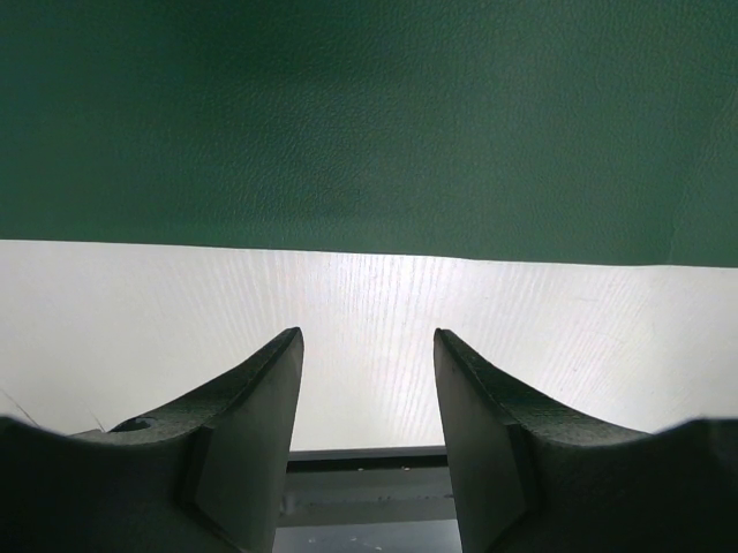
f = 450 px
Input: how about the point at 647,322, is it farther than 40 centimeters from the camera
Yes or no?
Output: No
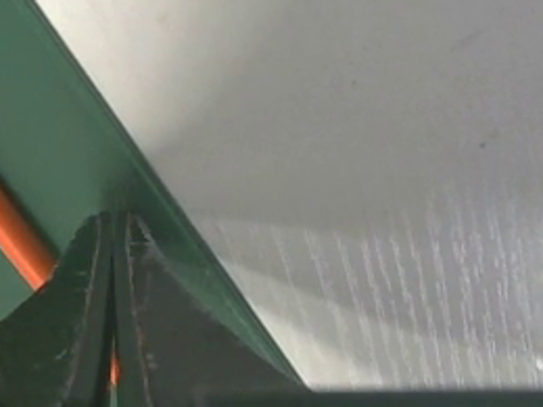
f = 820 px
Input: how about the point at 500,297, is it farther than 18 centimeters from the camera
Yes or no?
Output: No
